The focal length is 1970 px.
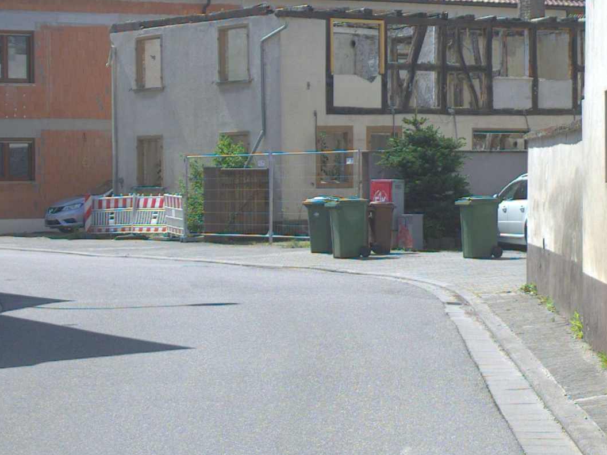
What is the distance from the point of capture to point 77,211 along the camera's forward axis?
53.0 m

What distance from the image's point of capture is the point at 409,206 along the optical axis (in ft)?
125

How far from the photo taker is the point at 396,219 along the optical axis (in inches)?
1456

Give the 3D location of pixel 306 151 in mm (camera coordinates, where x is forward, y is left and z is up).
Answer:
(45688, -78, 1735)

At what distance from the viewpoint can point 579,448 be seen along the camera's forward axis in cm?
1087

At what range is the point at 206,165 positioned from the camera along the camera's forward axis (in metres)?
45.6

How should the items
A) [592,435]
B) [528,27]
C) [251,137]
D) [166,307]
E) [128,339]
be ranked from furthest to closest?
[528,27] → [251,137] → [166,307] → [128,339] → [592,435]

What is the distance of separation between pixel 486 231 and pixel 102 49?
2407 centimetres

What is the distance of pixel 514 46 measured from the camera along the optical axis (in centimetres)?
5267

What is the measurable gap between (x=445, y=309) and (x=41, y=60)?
40312mm

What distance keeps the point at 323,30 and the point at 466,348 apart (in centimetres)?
2950

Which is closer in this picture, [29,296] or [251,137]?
[29,296]

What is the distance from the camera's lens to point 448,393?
1345cm

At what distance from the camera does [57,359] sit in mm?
16141

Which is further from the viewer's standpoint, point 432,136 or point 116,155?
point 116,155

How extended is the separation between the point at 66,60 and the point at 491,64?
13.4m

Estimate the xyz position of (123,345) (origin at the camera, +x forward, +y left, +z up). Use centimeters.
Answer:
(1729, 157, -102)

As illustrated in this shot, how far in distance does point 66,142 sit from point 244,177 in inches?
471

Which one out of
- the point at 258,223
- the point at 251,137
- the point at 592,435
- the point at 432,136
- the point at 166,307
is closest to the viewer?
the point at 592,435

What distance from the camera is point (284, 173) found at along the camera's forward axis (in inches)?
1805

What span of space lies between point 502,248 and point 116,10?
24544mm

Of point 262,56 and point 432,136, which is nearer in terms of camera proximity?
point 432,136

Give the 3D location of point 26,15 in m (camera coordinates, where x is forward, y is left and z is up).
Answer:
(55.26, 7.73, 5.88)
